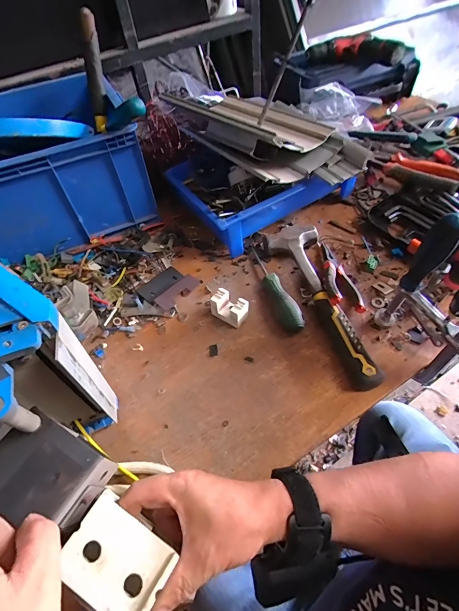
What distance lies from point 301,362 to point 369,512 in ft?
0.69

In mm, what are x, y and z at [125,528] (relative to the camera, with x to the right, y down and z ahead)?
(-80, 172, 255)

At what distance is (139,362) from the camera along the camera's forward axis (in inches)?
18.77

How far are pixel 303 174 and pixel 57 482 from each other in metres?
0.51

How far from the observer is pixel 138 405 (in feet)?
1.44

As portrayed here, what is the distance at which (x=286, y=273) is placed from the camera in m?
0.56

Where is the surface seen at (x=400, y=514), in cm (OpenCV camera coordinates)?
(13.6, 16.6, 26.3)

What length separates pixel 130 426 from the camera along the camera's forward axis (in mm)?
423

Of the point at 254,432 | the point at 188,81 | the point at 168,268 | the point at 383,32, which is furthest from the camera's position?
the point at 383,32

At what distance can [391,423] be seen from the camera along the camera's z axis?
585mm

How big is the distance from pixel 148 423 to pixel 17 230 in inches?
16.02

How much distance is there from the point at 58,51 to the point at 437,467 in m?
0.99

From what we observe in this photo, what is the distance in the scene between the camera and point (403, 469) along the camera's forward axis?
0.28m

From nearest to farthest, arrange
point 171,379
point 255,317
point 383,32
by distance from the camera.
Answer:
point 171,379
point 255,317
point 383,32

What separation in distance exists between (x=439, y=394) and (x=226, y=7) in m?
1.27

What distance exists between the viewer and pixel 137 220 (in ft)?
2.07

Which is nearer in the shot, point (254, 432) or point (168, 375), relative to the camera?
point (254, 432)

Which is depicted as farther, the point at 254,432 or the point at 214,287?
the point at 214,287

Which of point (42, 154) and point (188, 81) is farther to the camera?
point (188, 81)

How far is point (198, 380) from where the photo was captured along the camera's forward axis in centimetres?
45.1

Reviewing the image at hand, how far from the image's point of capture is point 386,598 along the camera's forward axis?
0.27 m

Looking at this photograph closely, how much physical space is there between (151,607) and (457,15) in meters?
2.26

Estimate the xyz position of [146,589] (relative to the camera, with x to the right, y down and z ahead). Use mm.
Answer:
(-59, 203, 236)
